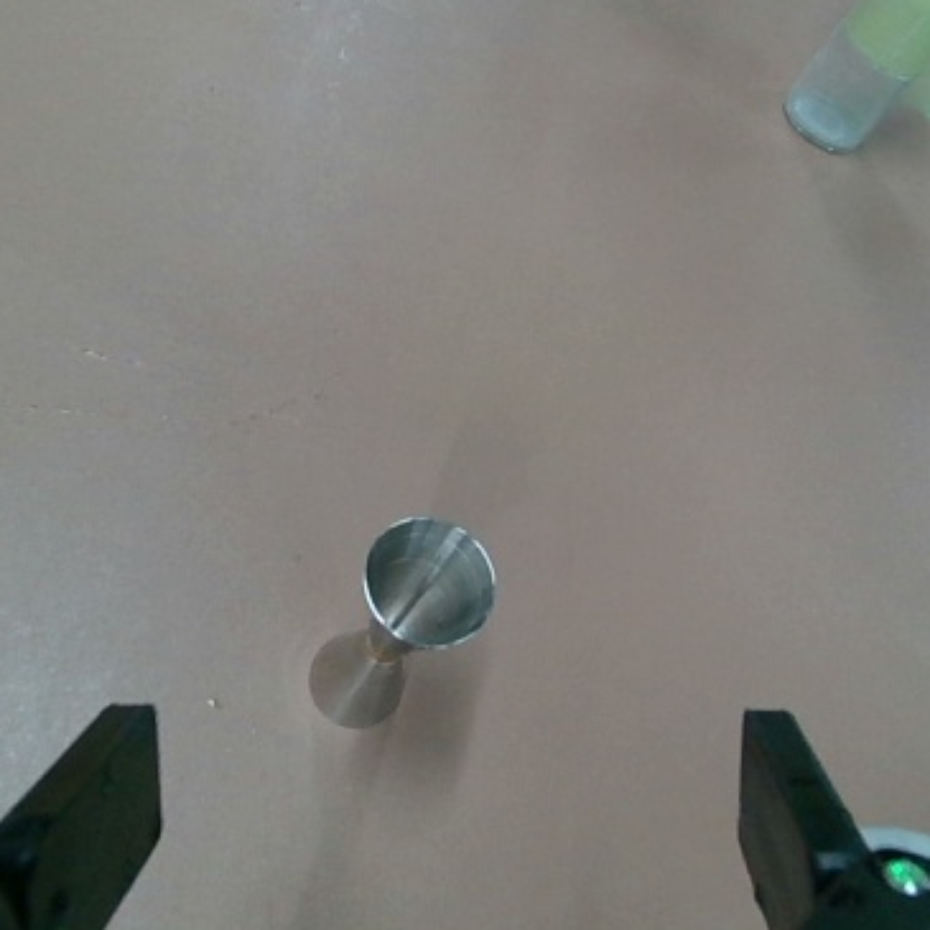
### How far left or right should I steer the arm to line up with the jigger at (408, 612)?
left: 2.9 centimeters

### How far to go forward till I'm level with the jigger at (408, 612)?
about 19.0 centimeters

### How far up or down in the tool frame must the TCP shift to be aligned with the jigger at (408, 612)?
down: 4.8 centimeters

